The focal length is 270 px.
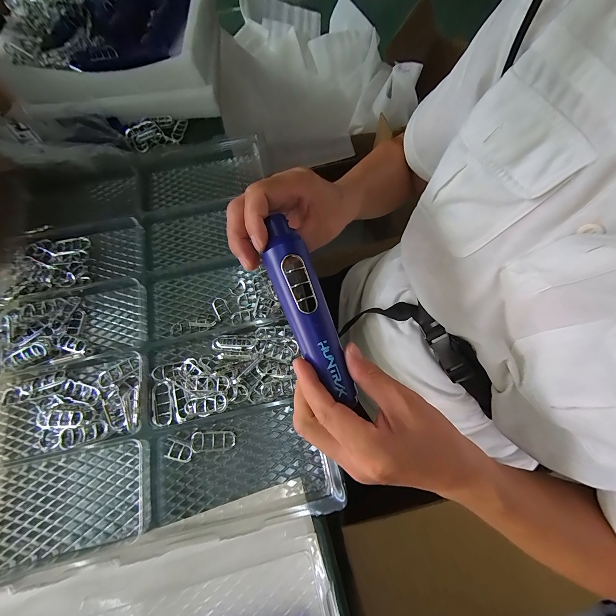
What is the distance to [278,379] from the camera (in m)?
0.35

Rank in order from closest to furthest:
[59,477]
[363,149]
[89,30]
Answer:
[59,477]
[89,30]
[363,149]

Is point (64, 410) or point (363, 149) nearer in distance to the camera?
point (64, 410)

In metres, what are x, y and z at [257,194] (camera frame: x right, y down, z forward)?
(-0.039, -0.089, 0.213)

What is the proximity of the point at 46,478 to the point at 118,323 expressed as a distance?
0.19 meters

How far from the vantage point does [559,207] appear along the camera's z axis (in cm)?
20.7

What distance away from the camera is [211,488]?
31.3 centimetres

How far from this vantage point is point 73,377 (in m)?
0.36

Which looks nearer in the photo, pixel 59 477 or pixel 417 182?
pixel 59 477

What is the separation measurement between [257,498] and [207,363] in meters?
0.17

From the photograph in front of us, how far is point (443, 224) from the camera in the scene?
0.28 m

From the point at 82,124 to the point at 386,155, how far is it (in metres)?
0.52

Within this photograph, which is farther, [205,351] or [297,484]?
[205,351]

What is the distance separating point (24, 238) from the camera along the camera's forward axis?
0.41m

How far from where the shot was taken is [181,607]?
0.914ft

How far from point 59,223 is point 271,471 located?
0.57 metres

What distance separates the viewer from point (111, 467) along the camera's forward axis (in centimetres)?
32.3

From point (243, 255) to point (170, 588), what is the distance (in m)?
0.34

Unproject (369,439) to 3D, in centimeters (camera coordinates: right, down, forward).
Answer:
(4.2, 9.0, 18.6)

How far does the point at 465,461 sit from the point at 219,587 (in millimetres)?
287

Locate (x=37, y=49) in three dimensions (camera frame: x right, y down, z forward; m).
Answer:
(-0.486, -0.464, 0.489)

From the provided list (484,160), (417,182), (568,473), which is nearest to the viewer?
(484,160)

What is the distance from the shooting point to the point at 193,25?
0.45 meters
